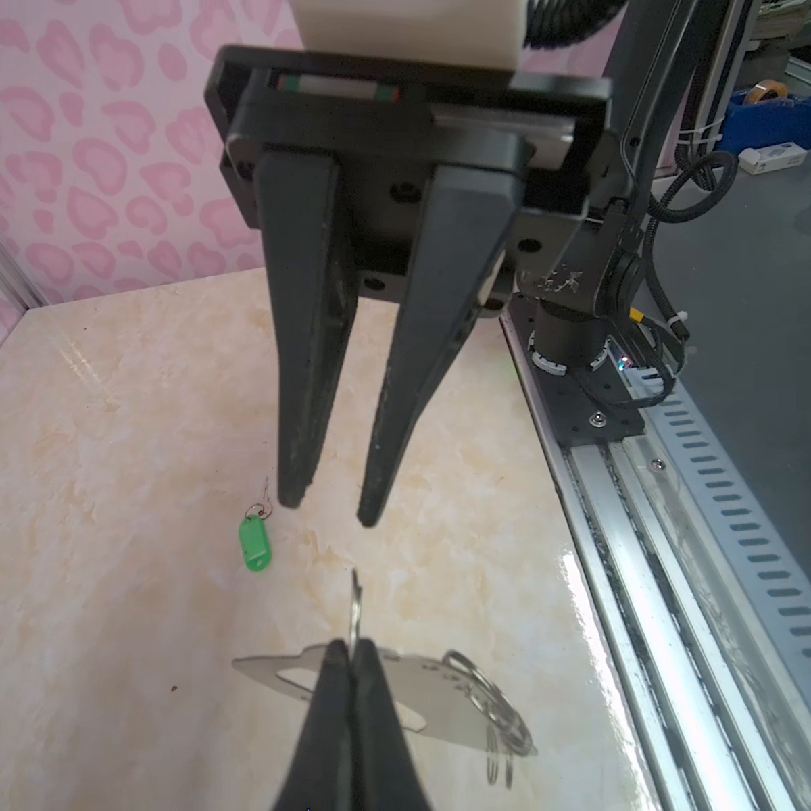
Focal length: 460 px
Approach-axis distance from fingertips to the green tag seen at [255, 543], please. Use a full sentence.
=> Ignoring sideways offset, the green tag seen at [255, 543] is ahead of the fingertips along the gripper's pointing direction by 236 mm.
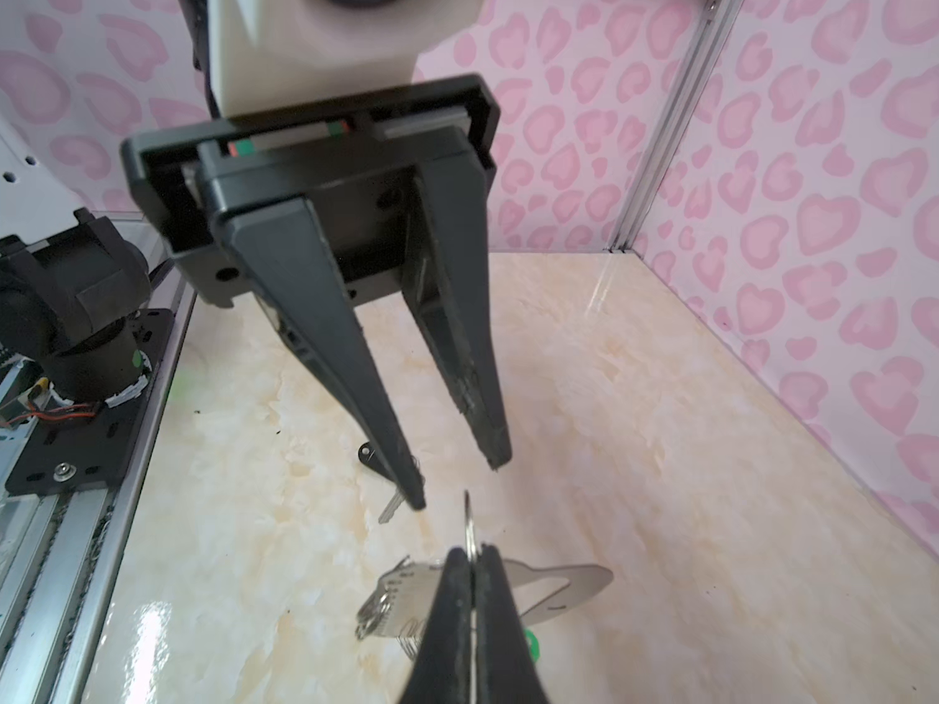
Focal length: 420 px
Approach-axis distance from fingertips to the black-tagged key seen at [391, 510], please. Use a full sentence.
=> Ignoring sideways offset, the black-tagged key seen at [391, 510] is ahead of the fingertips along the gripper's pointing direction by 190 mm.
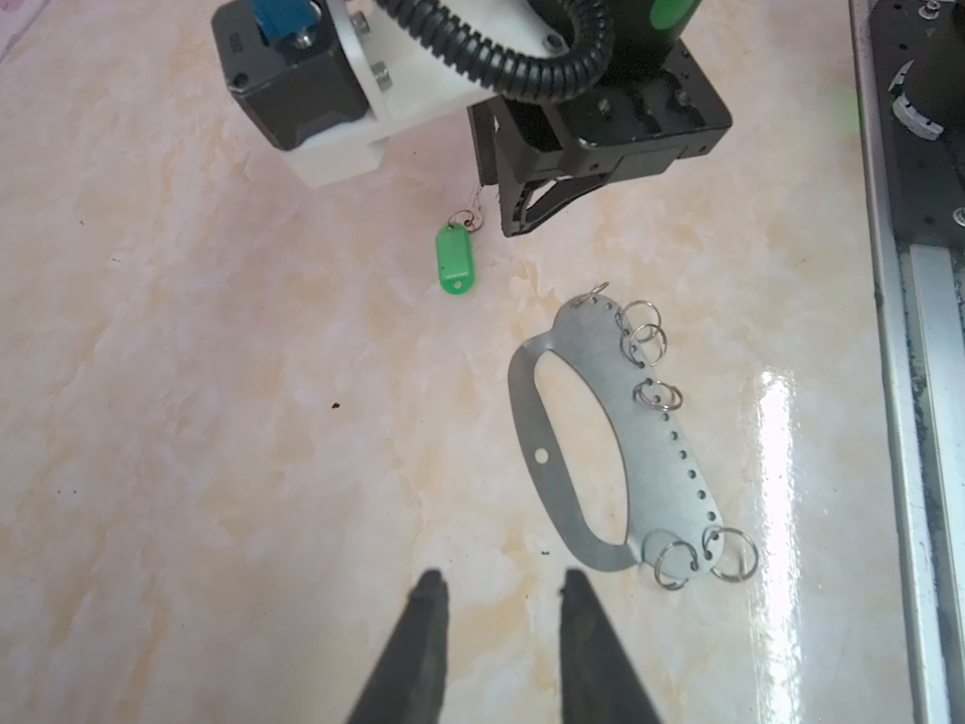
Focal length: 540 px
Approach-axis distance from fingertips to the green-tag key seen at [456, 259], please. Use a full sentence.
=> Ignoring sideways offset, the green-tag key seen at [456, 259] is ahead of the fingertips along the gripper's pointing direction by 256 mm.
